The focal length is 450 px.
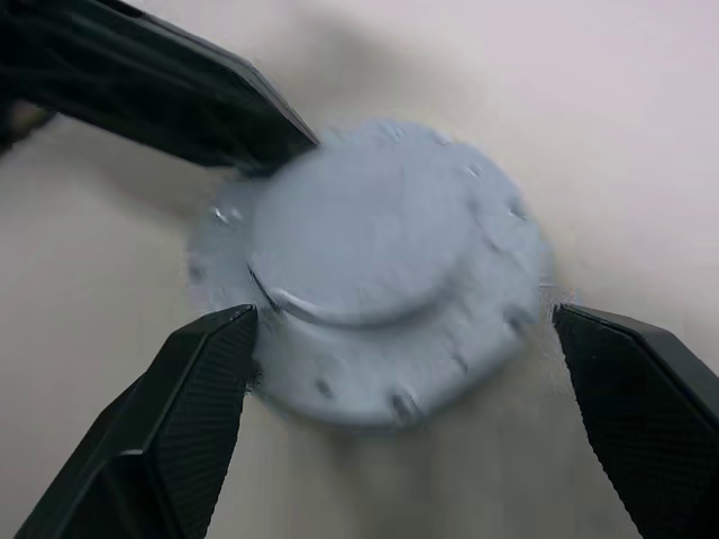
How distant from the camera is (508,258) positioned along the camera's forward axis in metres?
0.102

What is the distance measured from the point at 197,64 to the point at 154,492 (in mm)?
92

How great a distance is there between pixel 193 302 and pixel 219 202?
3.5cm

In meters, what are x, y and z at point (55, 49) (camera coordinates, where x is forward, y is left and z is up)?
(0.093, 0.064, 0.047)

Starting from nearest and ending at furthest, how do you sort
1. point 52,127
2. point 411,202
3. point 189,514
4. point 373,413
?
1. point 189,514
2. point 373,413
3. point 411,202
4. point 52,127

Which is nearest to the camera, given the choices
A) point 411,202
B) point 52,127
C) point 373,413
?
point 373,413

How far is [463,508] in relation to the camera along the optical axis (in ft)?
0.352

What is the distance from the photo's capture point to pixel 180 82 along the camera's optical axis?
0.104 metres

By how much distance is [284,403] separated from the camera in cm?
9.4

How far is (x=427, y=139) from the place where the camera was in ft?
0.402

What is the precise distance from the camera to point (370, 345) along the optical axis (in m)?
0.094

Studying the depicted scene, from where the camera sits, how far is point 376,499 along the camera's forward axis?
10.9 centimetres

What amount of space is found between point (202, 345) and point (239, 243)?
48mm

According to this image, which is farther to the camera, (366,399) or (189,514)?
(366,399)

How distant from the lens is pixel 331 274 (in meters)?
0.101

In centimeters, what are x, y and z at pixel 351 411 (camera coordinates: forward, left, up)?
(8.8, 0.1, -2.8)

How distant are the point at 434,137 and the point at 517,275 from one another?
0.047 meters

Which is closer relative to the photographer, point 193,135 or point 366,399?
point 366,399

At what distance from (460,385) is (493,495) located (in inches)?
1.51

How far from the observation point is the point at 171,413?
61 millimetres

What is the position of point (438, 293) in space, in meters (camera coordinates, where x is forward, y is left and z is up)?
(0.096, -0.018, -0.005)

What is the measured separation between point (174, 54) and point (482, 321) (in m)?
0.092

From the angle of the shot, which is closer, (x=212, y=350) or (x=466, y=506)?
(x=212, y=350)
